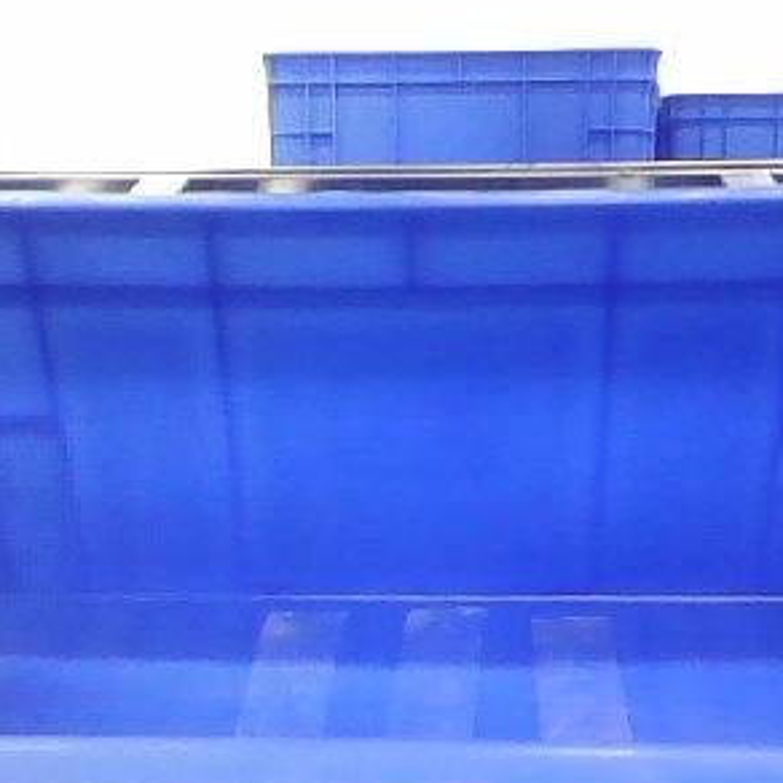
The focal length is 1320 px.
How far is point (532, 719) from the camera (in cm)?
45.9
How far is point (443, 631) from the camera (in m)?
0.50
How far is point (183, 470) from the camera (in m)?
0.50
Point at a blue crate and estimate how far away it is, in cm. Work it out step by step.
Position in the image: (408, 105)
Endpoints: (272, 110), (656, 104)
Size in the image = sqrt((656 - 272)**2 + (110 - 104)**2) = 384 px
True size ~ 42.1 cm
Distance = focal length * true size / size in the image = 1320 * 42.1 / 384 = 144.7 cm
